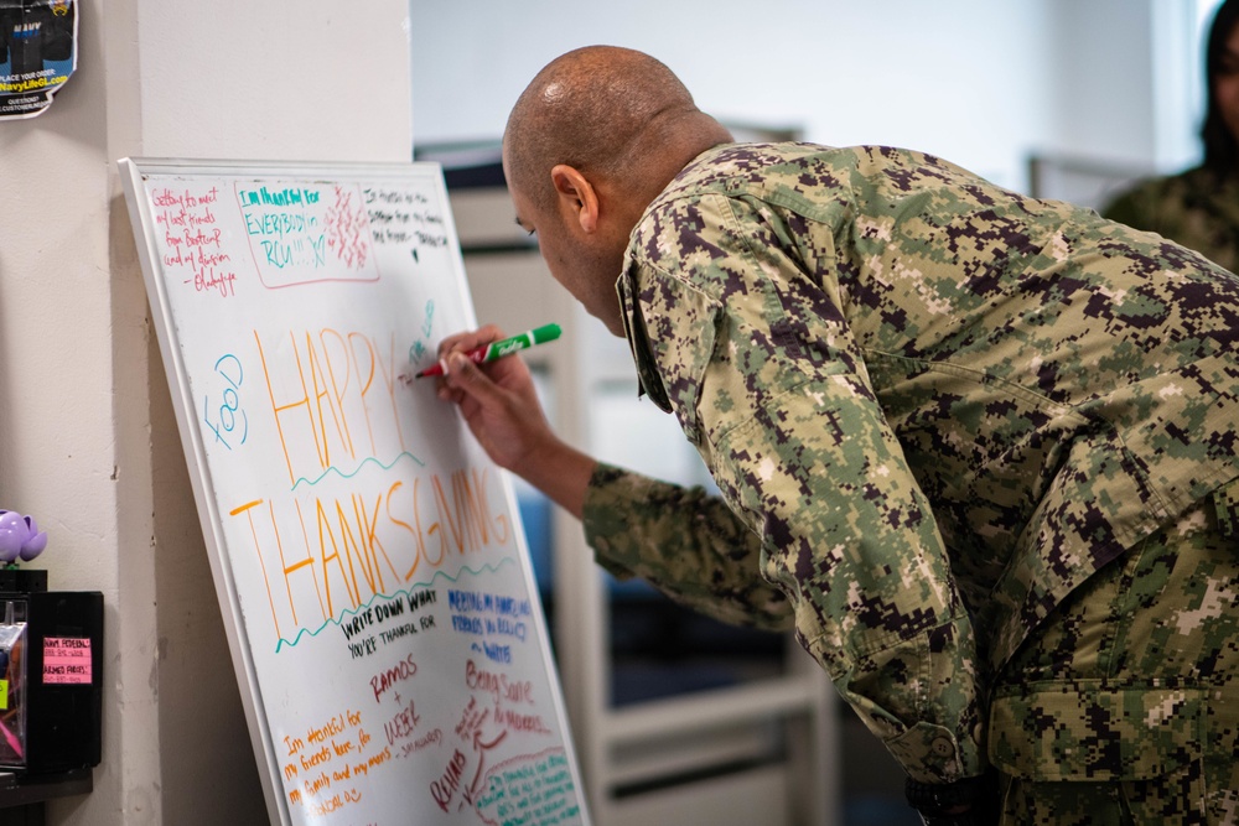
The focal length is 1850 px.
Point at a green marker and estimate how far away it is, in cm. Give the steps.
Pixel: (502, 348)
Edges: (413, 377), (559, 330)
Span in pixels = sqrt((559 - 413)**2 + (377 - 330)**2) = 153 px
Real span ~ 12.0 cm
Depth = focal length * real span / span in pixels = 1850 * 12.0 / 153 = 145.1 cm
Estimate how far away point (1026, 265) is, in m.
1.190
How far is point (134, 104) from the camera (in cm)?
130.9
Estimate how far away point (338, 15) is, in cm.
148.6
